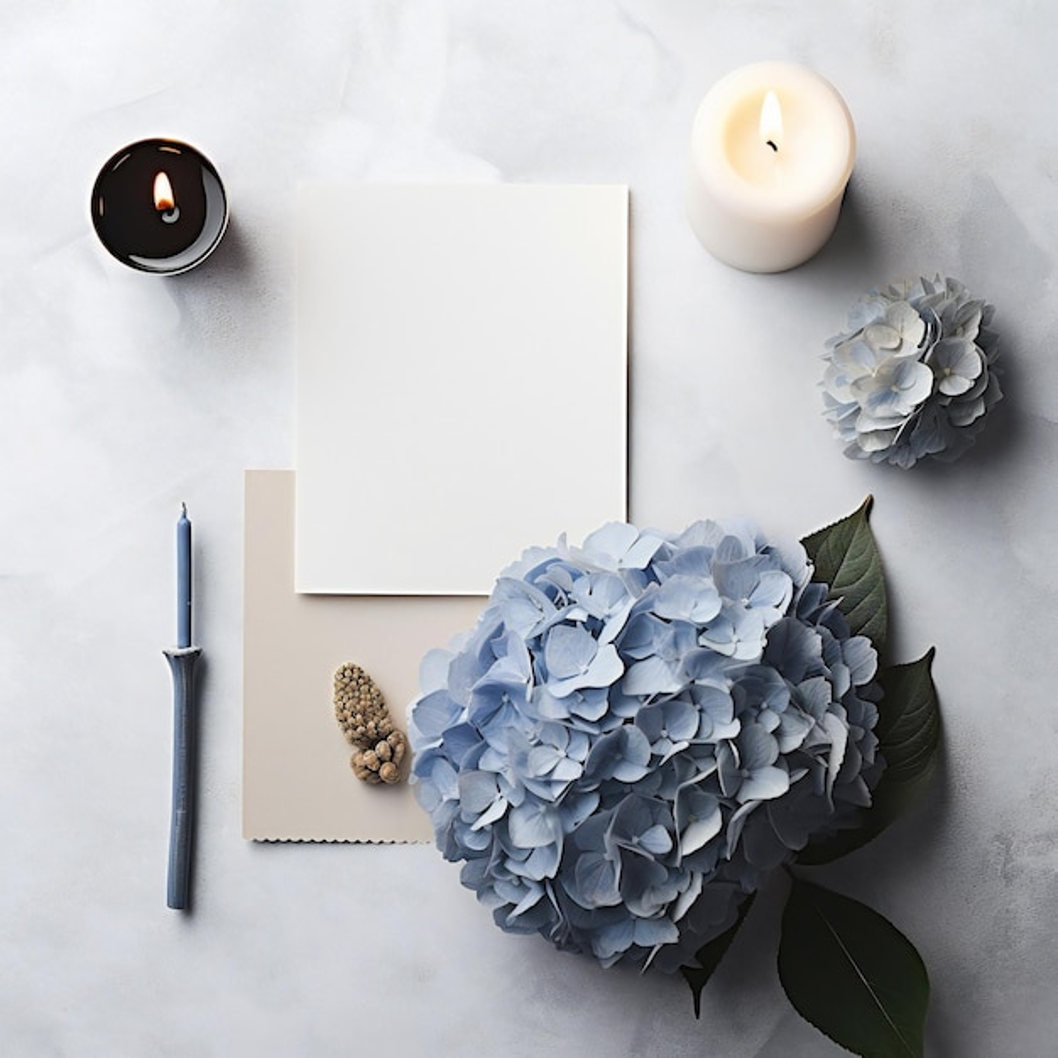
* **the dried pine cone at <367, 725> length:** 4.9 cm.
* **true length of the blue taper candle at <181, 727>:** 15.9 cm.
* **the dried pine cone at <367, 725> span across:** 1.9 cm.
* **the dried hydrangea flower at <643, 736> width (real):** 16.1 cm.
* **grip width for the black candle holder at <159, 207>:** 5.2 cm.
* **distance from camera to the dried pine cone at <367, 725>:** 65.7 cm.
